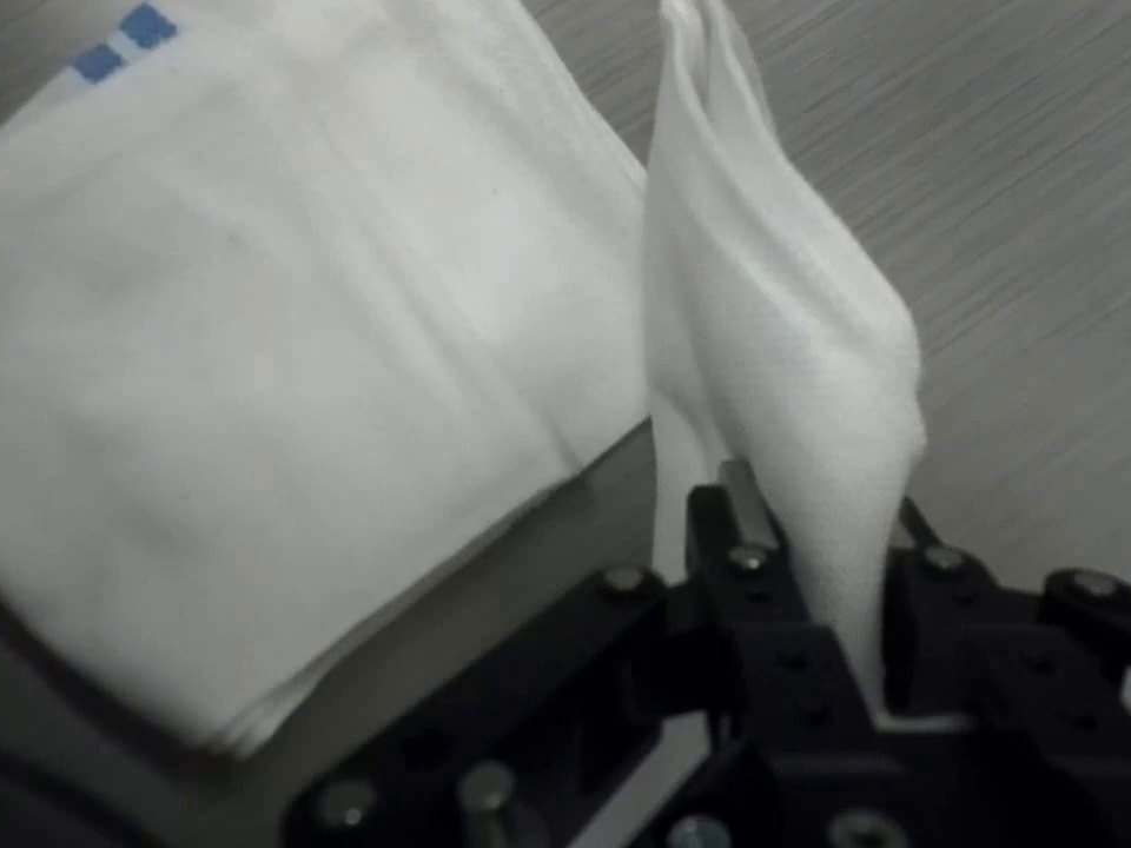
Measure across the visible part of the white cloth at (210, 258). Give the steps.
Actual size ~ 14.7 cm
Edges: (74, 98), (459, 551)
Size in the image = sqrt((459 - 74)**2 + (551 - 98)**2) = 595 px
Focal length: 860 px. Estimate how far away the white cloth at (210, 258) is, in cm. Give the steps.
Depth = focal length * actual size / size in the image = 860 * 14.7 / 595 = 21.2 cm
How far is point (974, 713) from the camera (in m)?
0.100
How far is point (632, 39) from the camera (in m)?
0.242
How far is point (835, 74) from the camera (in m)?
0.252
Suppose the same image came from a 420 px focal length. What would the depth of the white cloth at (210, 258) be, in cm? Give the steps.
Depth = focal length * actual size / size in the image = 420 * 14.7 / 595 = 10.4 cm
